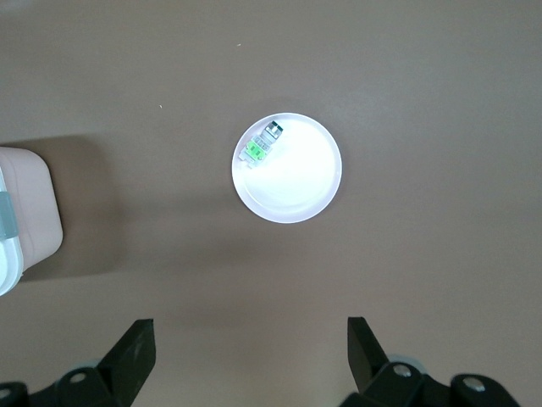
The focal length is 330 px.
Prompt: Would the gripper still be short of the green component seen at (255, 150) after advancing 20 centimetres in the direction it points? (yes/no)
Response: Yes

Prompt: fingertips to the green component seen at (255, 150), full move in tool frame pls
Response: 1.4 centimetres left, then 10.4 centimetres up, then 38.6 centimetres forward

